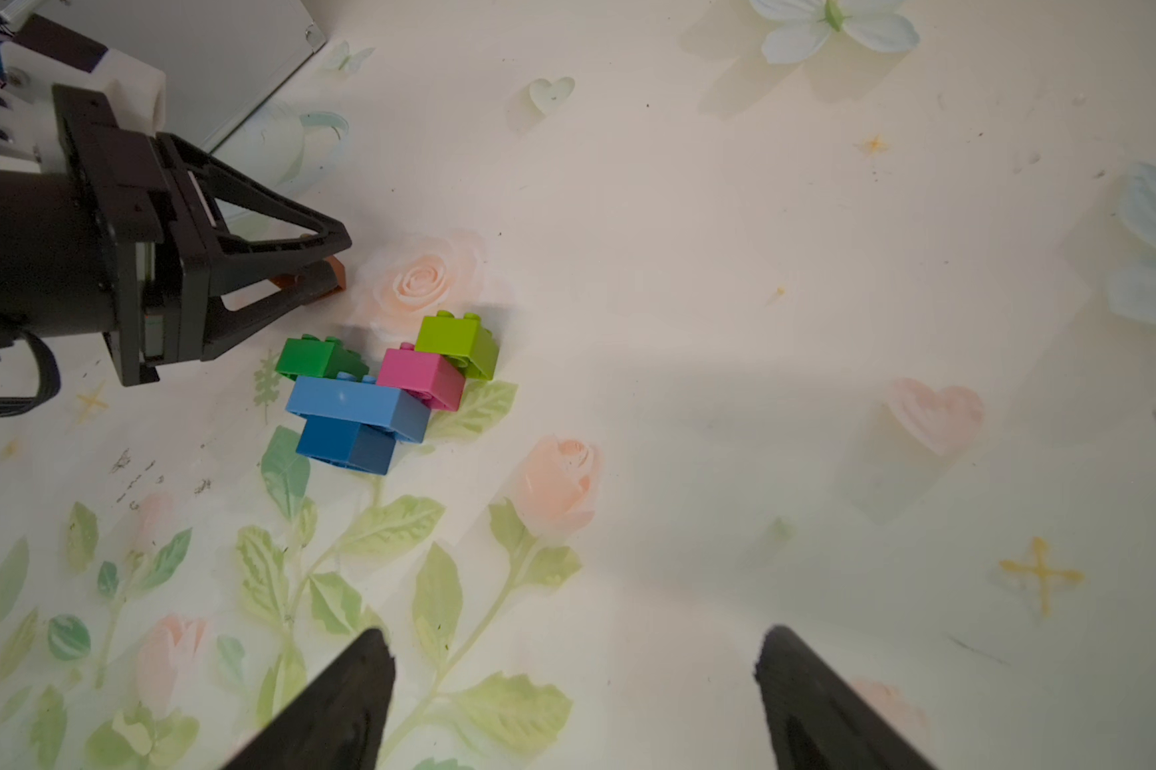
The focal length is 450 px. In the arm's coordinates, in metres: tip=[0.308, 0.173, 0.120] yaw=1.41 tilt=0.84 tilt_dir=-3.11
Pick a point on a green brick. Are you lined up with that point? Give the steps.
Green brick: at (450, 336)
Spot straight below the gripper: (630, 601)
Error right in the picture ≈ -0.086 m
Error up in the picture ≈ 0.117 m
Picture right, in the arm's axes = (cos(yaw), sin(yaw)) = (cos(1.41), sin(1.41)) = (0.160, 0.987)
Picture up, in the arm's axes = (-sin(yaw), cos(yaw)) = (-0.987, 0.160)
Move = error right · picture right + error up · picture up = -0.086 · (0.160, 0.987) + 0.117 · (-0.987, 0.160) = (-0.129, -0.066) m
Target = tip + move = (0.308, 0.173) + (-0.129, -0.066) = (0.179, 0.107) m
Distance to move = √((-0.129)² + (-0.066)²) = 0.145 m
Lined up (within 0.02 m)? 0.145 ≥ 0.02, so no
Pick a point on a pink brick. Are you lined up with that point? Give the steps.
Pink brick: at (423, 375)
Spot straight below the gripper: (630, 601)
Error right in the picture ≈ -0.098 m
Error up in the picture ≈ 0.097 m
Picture right, in the arm's axes = (cos(yaw), sin(yaw)) = (cos(1.41), sin(1.41)) = (0.160, 0.987)
Picture up, in the arm's axes = (-sin(yaw), cos(yaw)) = (-0.987, 0.160)
Move = error right · picture right + error up · picture up = -0.098 · (0.160, 0.987) + 0.097 · (-0.987, 0.160) = (-0.111, -0.081) m
Target = tip + move = (0.308, 0.173) + (-0.111, -0.081) = (0.197, 0.092) m
Distance to move = √((-0.111)² + (-0.081)²) = 0.137 m
Lined up (within 0.02 m)? 0.137 ≥ 0.02, so no
